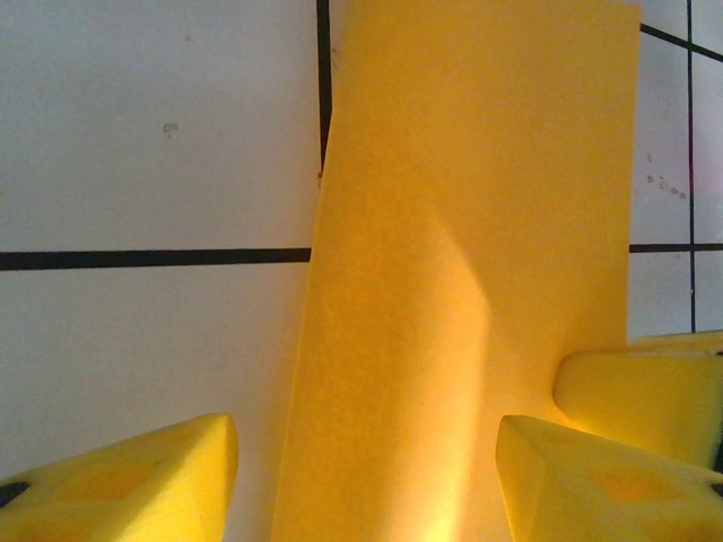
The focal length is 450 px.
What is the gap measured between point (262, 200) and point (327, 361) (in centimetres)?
4.9

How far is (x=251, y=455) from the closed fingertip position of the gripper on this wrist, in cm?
4.0

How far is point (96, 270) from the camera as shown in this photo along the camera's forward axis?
0.329 feet

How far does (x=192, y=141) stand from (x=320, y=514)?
10.6 centimetres

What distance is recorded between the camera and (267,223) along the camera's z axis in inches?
4.68

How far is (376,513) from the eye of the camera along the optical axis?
0.13 meters

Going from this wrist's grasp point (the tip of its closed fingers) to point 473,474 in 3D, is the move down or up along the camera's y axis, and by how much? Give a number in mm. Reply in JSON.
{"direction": "down", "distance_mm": 32}

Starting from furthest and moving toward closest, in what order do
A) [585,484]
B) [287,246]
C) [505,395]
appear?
[505,395] > [287,246] > [585,484]

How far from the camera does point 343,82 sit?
12.8 centimetres

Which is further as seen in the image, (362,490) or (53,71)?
(362,490)

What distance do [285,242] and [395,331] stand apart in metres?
0.04

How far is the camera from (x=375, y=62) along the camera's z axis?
0.13m

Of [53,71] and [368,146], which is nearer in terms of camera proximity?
[53,71]

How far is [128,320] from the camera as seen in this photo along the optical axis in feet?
0.34

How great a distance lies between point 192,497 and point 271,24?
114 millimetres

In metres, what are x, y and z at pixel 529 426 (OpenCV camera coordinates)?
(0.032, 0.029, 0.083)

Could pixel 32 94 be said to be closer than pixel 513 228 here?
Yes

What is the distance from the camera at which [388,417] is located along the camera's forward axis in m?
0.13

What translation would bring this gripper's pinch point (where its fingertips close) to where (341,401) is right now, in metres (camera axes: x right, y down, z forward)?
(-0.007, 0.003, 0.036)

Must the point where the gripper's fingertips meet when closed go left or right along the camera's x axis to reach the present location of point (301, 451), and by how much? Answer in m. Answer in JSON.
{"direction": "left", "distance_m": 0.018}

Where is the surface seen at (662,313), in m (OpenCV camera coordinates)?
(0.144, 0.019, 0.210)

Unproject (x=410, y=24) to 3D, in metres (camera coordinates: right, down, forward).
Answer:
(0.015, -0.075, 0.134)

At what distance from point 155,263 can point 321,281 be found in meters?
0.04

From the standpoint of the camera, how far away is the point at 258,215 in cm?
11.8

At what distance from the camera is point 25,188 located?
3.70 inches

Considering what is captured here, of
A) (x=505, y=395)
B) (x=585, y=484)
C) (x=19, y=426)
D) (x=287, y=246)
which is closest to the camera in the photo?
(x=585, y=484)

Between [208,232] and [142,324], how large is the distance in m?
0.03
